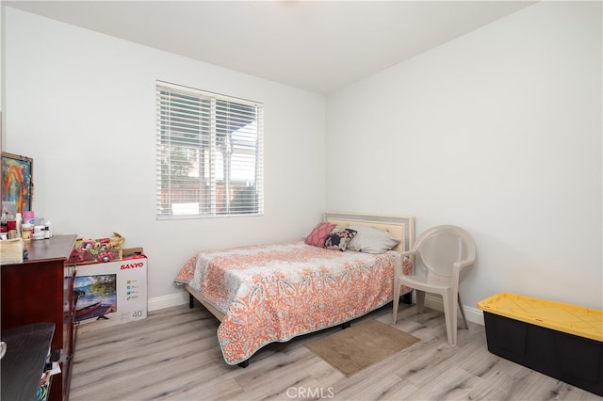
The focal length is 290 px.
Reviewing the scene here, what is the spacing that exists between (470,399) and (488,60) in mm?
2682

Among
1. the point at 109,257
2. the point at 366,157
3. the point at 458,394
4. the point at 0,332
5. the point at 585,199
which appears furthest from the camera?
the point at 366,157

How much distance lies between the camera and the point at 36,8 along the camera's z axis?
2.36 metres

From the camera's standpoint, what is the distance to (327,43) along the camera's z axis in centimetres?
288

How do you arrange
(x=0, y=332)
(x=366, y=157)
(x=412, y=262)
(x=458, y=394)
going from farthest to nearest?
(x=366, y=157) → (x=412, y=262) → (x=458, y=394) → (x=0, y=332)

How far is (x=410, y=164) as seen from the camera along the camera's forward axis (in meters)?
3.26

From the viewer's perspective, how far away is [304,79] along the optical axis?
3.77m

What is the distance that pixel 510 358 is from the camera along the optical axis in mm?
2078

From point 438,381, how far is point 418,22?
111 inches

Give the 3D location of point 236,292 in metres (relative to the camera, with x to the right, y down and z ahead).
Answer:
(-0.47, 0.68, 2.12)

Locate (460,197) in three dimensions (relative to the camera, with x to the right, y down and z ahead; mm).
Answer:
(1549, -32, 2820)

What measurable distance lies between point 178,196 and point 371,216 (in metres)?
2.28

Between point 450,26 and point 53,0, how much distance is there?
10.9 ft

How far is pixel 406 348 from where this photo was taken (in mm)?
2238

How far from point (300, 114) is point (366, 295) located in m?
2.62

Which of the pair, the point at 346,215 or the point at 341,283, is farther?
the point at 346,215

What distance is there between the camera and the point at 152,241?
3.00 m

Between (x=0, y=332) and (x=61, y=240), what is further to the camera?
(x=61, y=240)

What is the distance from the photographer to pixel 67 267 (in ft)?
5.52

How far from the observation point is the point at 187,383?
5.98ft

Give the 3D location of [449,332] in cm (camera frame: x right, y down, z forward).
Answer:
(117, 104, 227)

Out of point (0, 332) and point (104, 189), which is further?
point (104, 189)

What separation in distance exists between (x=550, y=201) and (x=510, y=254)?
53 cm
